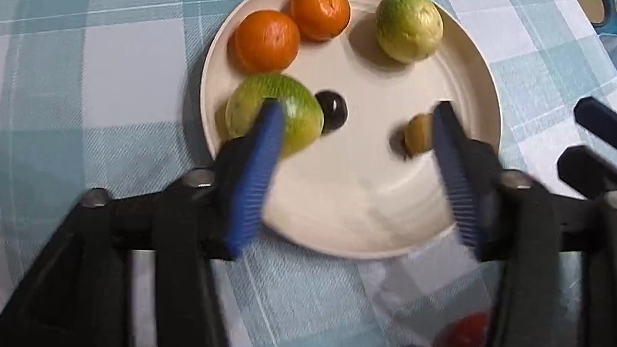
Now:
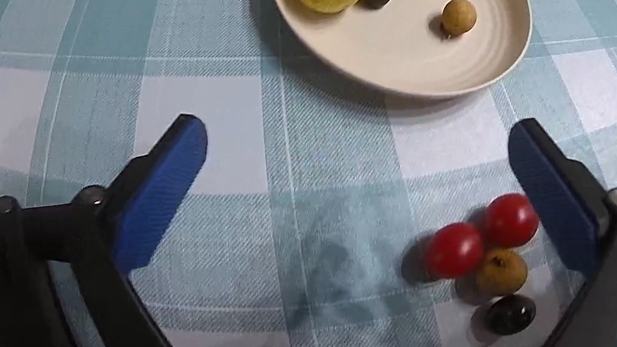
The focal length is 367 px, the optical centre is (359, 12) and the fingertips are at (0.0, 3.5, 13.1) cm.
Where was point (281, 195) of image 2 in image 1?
[265, 346]
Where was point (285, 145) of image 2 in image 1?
[258, 304]
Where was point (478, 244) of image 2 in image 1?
out of view
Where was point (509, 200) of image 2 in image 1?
[475, 319]
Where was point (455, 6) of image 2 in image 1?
[419, 124]
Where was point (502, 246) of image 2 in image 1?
out of view
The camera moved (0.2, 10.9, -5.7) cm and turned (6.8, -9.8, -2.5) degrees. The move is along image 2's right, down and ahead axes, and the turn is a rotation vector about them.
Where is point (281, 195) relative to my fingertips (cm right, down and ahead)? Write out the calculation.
In image 1: (265, 346)
Lens distortion: too large to triangulate
Estimated depth ≈ 18.3 cm
Right of the camera ≈ -4.3 cm
Down from the camera ≈ 10.2 cm
Offset = (right, down, depth) - fingertips = (-4.3, 10.2, 18.3) - (0.0, 3.5, 13.1) = (-4.3, 6.7, 5.2) cm
If I closed now, would that point be between the fingertips? no
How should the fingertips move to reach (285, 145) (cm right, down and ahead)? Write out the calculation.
In image 1: (258, 304)
Lens distortion: too large to triangulate
Estimated depth ≈ 20.3 cm
Right of the camera ≈ -4.4 cm
Down from the camera ≈ 7.9 cm
Offset = (right, down, depth) - fingertips = (-4.4, 7.9, 20.3) - (0.0, 3.5, 13.1) = (-4.4, 4.4, 7.2) cm
If I closed now, would that point be between the fingertips? no
